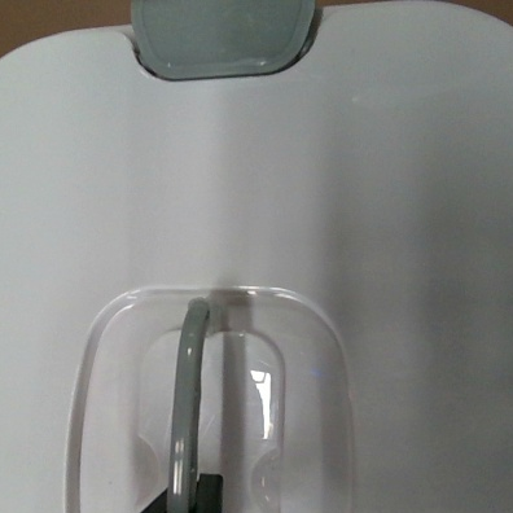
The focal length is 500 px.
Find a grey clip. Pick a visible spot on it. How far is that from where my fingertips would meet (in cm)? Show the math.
Where the fingertips would meet: at (190, 506), depth ≈ 16.4 cm
Grey clip: at (189, 39), depth ≈ 21.5 cm
Ahead = object depth - fingertip depth = 21.5 - 16.4 = 5.1 cm
Right of the fingertips ≈ -0.3 cm
Down from the fingertips ≈ -18.2 cm
Straight-line distance = sqrt(ahead^2 + right^2 + down^2) = sqrt(5.1^2 + (-0.3)^2 + (-18.2)^2) = 18.9 cm
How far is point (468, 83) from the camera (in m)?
0.196
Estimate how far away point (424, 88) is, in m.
0.200
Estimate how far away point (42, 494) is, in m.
0.215
